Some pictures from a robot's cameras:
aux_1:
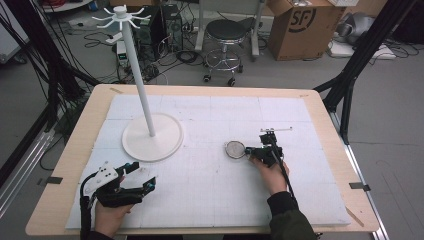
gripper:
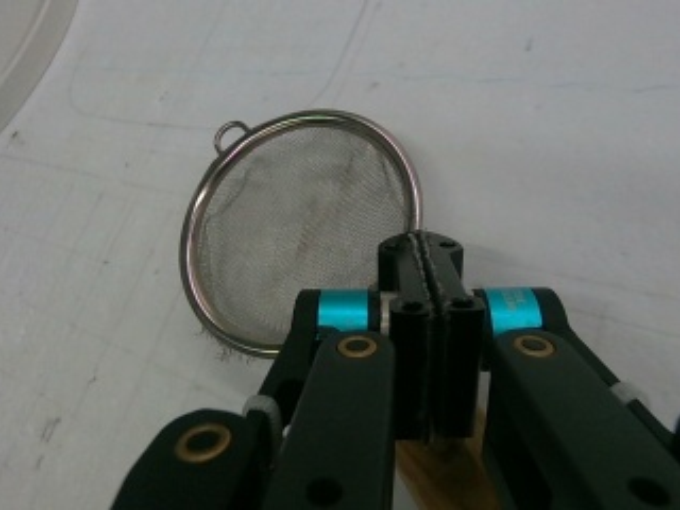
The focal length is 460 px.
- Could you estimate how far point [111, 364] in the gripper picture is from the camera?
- 5.9 inches.
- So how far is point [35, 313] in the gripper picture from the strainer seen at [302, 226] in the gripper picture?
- 4.4 inches.
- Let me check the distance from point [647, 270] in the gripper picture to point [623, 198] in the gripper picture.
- 0.7 inches.
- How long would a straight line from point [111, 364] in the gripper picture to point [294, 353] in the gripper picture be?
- 4.0 inches.
